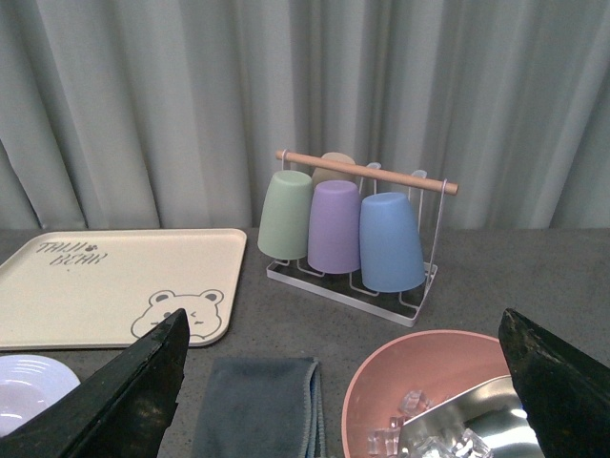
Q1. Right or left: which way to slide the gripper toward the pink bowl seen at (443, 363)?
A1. Right.

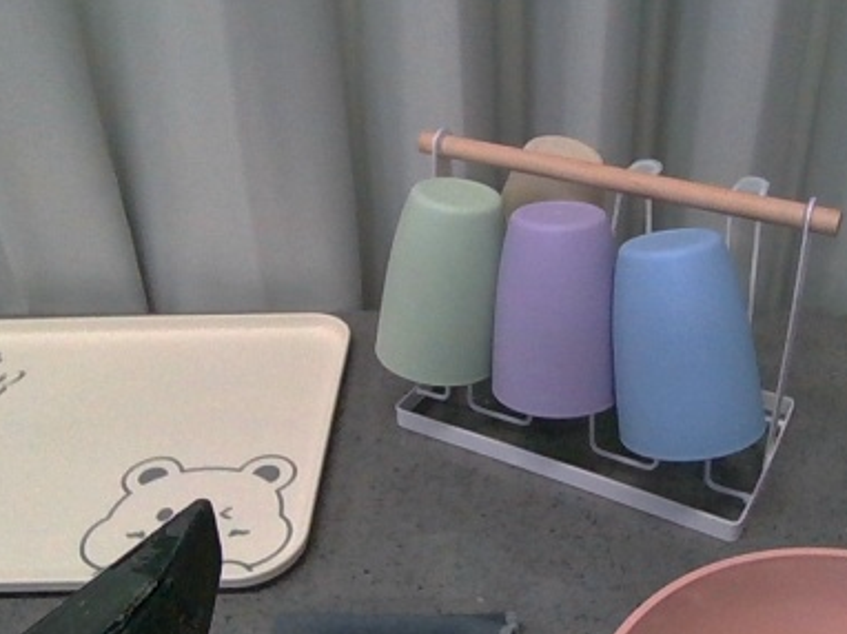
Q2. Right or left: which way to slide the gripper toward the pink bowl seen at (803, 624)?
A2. Right.

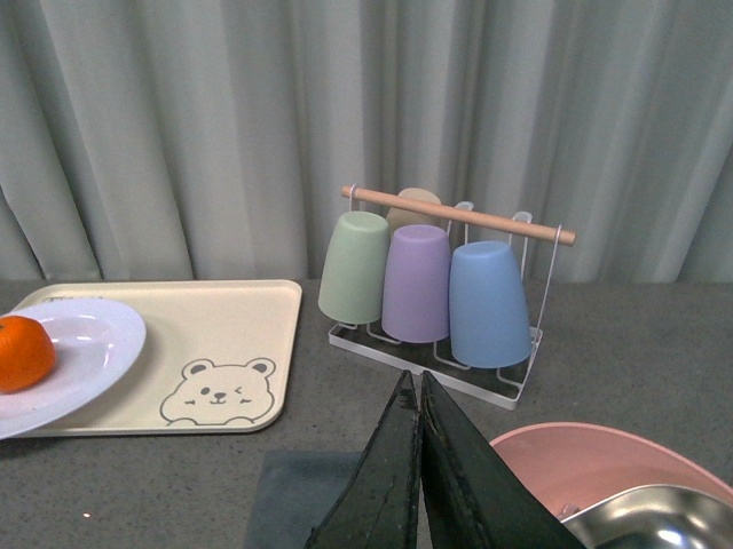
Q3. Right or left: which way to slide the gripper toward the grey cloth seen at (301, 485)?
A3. Left.

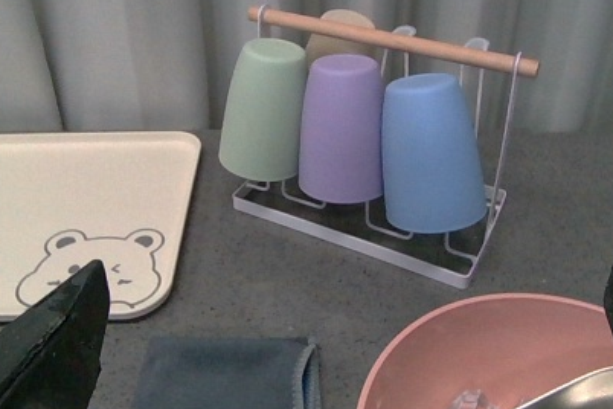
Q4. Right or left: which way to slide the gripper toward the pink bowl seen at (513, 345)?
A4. Right.

